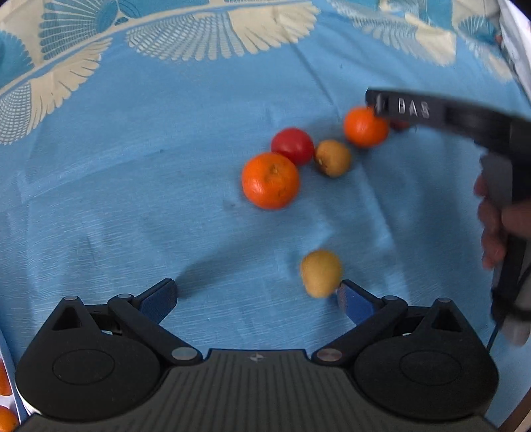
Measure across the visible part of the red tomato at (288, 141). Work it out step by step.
Real size ≈ 3.0 cm
Endpoints: (275, 134), (313, 156)
Size in the image = √((313 - 275)² + (156 - 134)²) = 44 px
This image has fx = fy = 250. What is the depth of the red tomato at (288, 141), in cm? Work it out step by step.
Distance from the camera = focal length × real size / size in the image = 250 × 3.0 / 44 = 17.0 cm
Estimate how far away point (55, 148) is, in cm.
18.1
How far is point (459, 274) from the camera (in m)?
0.149
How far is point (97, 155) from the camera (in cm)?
17.8
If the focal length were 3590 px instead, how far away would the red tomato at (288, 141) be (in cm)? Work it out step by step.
Distance from the camera = focal length × real size / size in the image = 3590 × 3.0 / 44 = 244.8 cm
